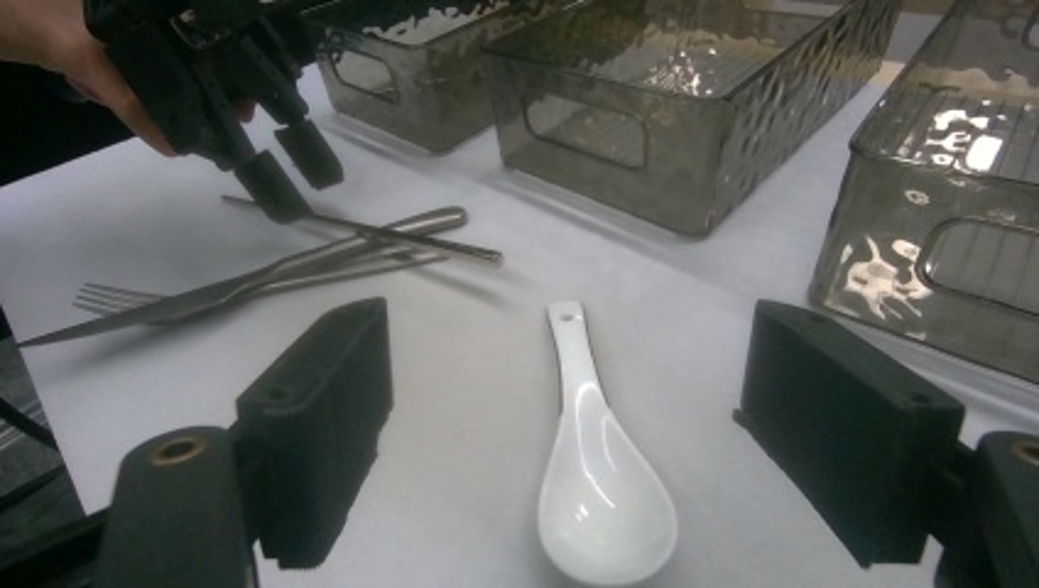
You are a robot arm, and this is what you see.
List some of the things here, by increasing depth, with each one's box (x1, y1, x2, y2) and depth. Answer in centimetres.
- white ceramic spoon: [539, 301, 676, 586], 17.9 cm
- gray transparent plastic basket: [811, 0, 1039, 382], 18.5 cm
- gray transparent plastic basket: [485, 0, 902, 235], 24.0 cm
- silver table knife: [20, 206, 468, 348], 27.6 cm
- silver fork: [74, 250, 448, 316], 30.4 cm
- gray transparent plastic basket: [304, 0, 559, 152], 34.1 cm

